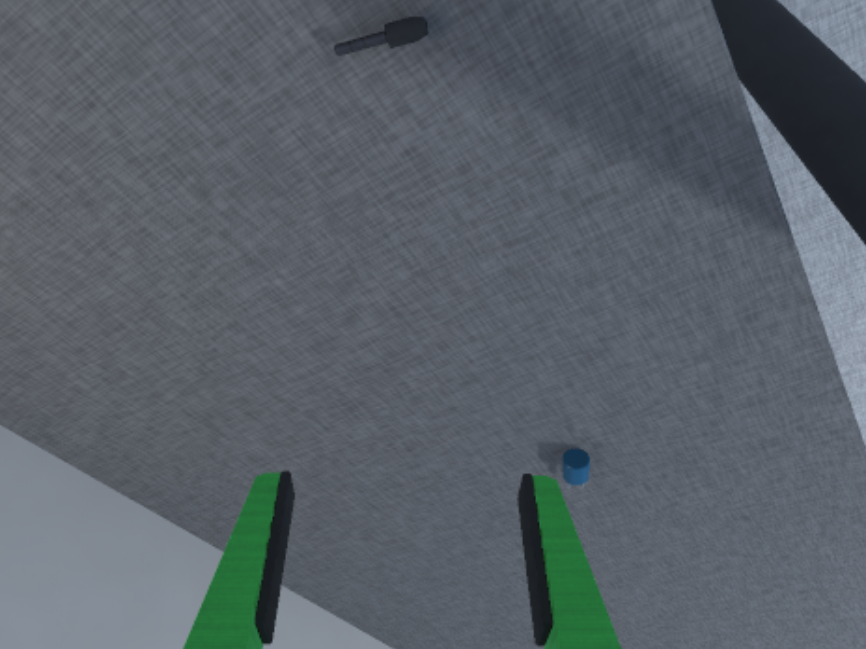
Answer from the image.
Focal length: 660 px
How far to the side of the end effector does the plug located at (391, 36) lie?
1.3 centimeters to the left, roughly.
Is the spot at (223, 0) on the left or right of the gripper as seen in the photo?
Left, as far as I can tell.
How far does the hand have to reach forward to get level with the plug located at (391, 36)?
Around 27.4 centimeters forward.
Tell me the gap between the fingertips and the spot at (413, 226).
32.4 centimeters.
